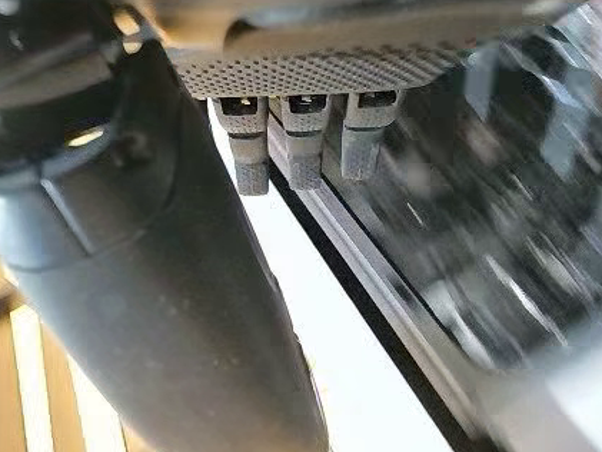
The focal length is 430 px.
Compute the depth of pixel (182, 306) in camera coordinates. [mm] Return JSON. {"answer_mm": 61}
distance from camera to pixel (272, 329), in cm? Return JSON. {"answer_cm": 7.6}
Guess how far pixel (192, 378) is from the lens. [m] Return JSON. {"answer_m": 0.067}
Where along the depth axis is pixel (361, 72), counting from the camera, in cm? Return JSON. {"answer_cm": 8.8}
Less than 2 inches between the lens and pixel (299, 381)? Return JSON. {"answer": false}
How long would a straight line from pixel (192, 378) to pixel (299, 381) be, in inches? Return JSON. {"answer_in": 1.0}
